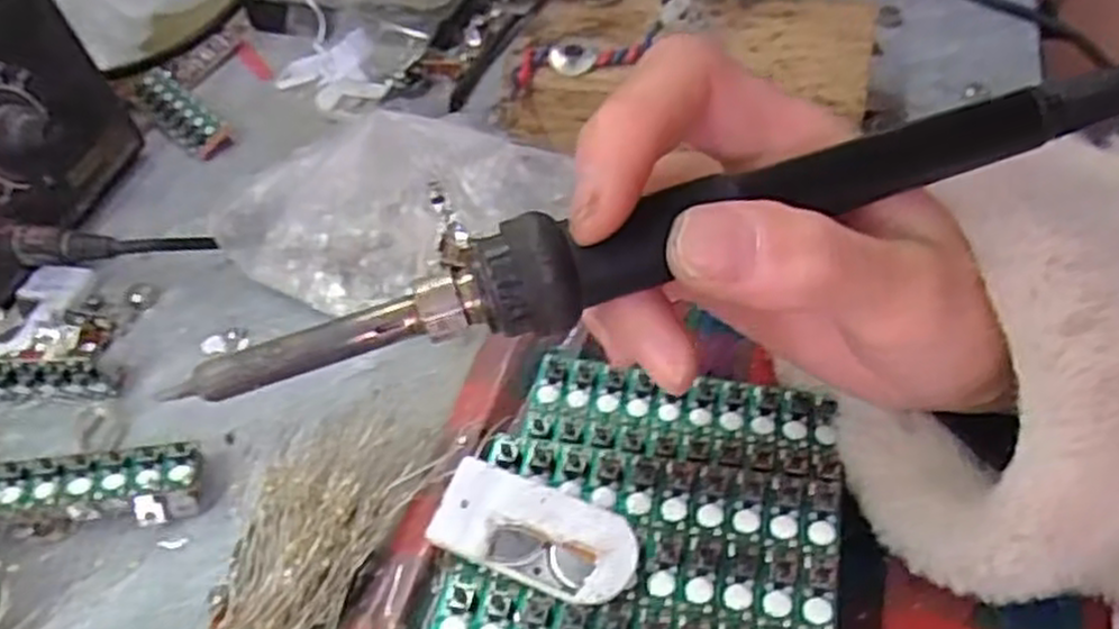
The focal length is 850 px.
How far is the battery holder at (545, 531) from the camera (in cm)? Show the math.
Edges: (441, 497), (635, 577)
True span ≈ 5.2 cm
Apparent span = √((635 - 441)² + (577 - 497)²) = 210 px
Distance = focal length × true span / apparent span = 850 × 5.2 / 210 = 21.0 cm
